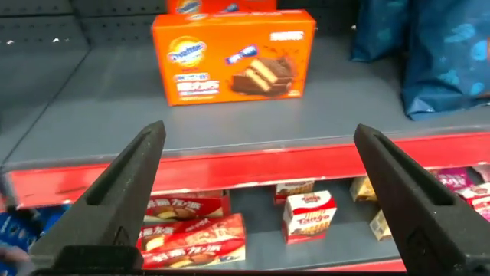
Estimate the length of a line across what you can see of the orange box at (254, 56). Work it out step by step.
Actual size: about 17.7 cm
Edges: (158, 60), (309, 54)
Size in the image = sqrt((309 - 158)^2 + (60 - 54)^2) = 151 px
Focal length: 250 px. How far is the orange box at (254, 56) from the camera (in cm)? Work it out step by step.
Distance = focal length * actual size / size in the image = 250 * 17.7 / 151 = 29.3 cm
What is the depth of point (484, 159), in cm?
30.2
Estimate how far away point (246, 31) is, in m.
0.274
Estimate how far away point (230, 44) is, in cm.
28.1
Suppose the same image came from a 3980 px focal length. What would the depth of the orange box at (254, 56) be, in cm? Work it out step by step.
Distance = focal length * actual size / size in the image = 3980 * 17.7 / 151 = 466.5 cm
